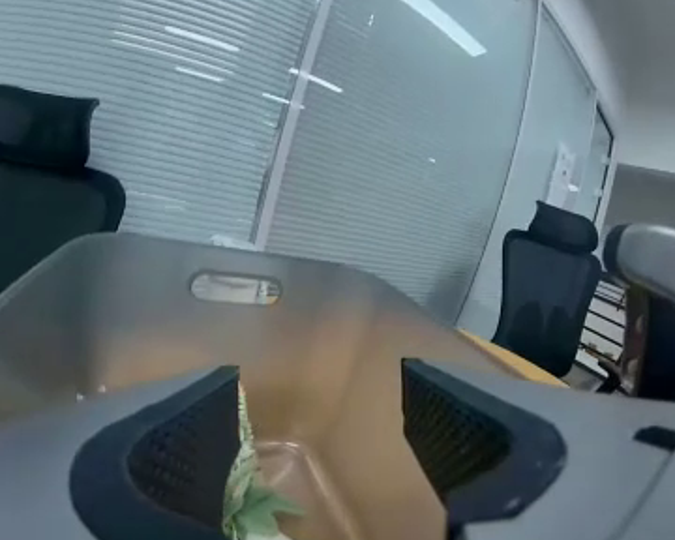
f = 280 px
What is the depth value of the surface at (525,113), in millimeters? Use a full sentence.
From the viewpoint of this photo, the surface at (525,113) is 1107 mm away.
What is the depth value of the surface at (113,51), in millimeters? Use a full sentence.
From the viewpoint of this photo, the surface at (113,51) is 409 mm away.
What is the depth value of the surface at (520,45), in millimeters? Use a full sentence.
From the viewpoint of this photo, the surface at (520,45) is 948 mm away.
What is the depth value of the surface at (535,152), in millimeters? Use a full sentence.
From the viewpoint of this photo, the surface at (535,152) is 1251 mm away.
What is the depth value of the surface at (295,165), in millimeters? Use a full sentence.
From the viewpoint of this photo, the surface at (295,165) is 739 mm away.
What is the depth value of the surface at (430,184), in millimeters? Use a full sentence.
From the viewpoint of this photo, the surface at (430,184) is 992 mm away.
